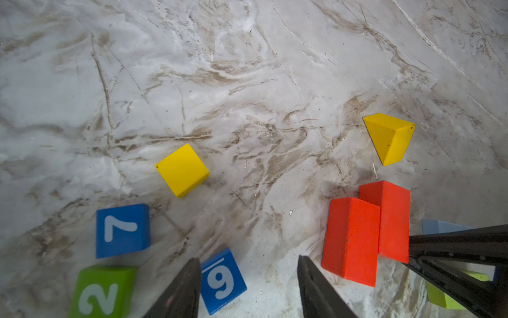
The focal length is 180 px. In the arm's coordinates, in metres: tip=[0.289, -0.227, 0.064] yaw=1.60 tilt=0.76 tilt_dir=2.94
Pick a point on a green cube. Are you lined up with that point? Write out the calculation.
Green cube: pixel (103, 292)
Going straight down, the gripper lands at: (234, 252)
Offset right in the image ≈ -0.086 m
Offset up in the image ≈ -0.017 m
Image right, in the arm's axes = (cos(yaw), sin(yaw)) = (cos(1.60), sin(1.60)) = (-0.029, 1.000)
Image up, in the arm's axes = (-sin(yaw), cos(yaw)) = (-1.000, -0.029)
Move = offset right * image right + offset up * image up = -0.086 * (-0.029, 1.000) + (-0.017) * (-1.000, -0.029) = (0.019, -0.086) m
New position = tip + move = (0.289, -0.227) + (0.019, -0.086) = (0.308, -0.313) m
Length of the move = sqrt(0.019^2 + (-0.086)^2) = 0.088 m
Lined up (within 0.02 m)? 0.088 >= 0.02, so no
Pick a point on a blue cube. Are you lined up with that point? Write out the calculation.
Blue cube: pixel (123, 230)
Going straight down, the gripper lands at: (234, 252)
Offset right in the image ≈ -0.080 m
Offset up in the image ≈ 0.018 m
Image right, in the arm's axes = (cos(yaw), sin(yaw)) = (cos(1.60), sin(1.60)) = (-0.029, 1.000)
Image up, in the arm's axes = (-sin(yaw), cos(yaw)) = (-1.000, -0.029)
Move = offset right * image right + offset up * image up = -0.080 * (-0.029, 1.000) + 0.018 * (-1.000, -0.029) = (-0.016, -0.081) m
New position = tip + move = (0.289, -0.227) + (-0.016, -0.081) = (0.273, -0.308) m
Length of the move = sqrt((-0.016)^2 + (-0.081)^2) = 0.083 m
Lined up (within 0.02 m)? 0.083 >= 0.02, so no
